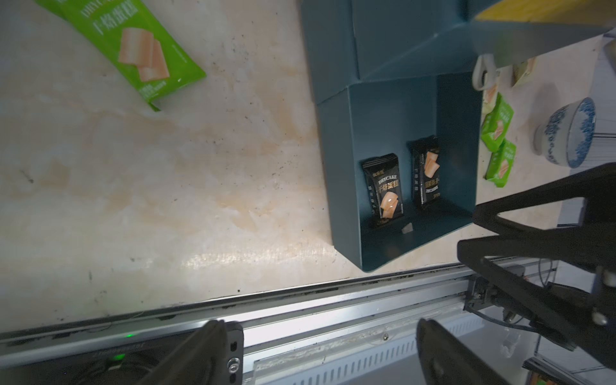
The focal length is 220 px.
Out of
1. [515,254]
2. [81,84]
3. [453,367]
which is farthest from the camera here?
[81,84]

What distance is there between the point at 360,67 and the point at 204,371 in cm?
17.8

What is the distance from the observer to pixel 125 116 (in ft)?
0.535

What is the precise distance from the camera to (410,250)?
0.234m

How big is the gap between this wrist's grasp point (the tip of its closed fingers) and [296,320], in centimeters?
17.9

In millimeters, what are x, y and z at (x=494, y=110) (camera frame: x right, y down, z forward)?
(288, -136, 343)

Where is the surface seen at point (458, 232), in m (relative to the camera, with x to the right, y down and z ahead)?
(0.247, 0.048, 0.369)

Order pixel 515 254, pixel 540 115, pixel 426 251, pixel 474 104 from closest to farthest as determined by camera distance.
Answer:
pixel 515 254 → pixel 474 104 → pixel 426 251 → pixel 540 115

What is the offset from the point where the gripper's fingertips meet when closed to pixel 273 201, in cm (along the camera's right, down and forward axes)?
(-4.2, -5.1, 12.8)

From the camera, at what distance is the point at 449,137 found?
281mm

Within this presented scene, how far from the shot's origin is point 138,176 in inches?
6.76

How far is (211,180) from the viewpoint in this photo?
0.195 metres

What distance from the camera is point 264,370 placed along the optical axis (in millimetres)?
241

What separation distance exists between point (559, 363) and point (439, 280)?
0.591m

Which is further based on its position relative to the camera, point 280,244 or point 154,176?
point 280,244

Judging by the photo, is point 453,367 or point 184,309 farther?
point 184,309

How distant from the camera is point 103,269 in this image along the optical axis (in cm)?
17.1

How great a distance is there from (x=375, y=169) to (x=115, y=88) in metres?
0.245

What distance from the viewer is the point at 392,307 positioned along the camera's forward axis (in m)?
0.322

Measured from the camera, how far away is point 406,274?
334 millimetres

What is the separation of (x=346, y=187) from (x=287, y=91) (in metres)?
0.105

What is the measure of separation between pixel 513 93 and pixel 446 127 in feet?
0.712

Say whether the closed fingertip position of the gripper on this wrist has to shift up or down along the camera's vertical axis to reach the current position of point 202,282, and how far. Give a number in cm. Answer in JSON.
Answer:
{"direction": "down", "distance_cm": 2.2}

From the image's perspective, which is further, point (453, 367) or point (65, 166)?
point (65, 166)

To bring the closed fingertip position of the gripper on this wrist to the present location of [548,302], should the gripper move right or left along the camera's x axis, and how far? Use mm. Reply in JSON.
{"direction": "right", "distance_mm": 126}

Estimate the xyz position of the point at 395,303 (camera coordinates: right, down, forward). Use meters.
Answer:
(0.122, 0.142, 0.322)

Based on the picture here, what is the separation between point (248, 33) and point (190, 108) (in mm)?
80
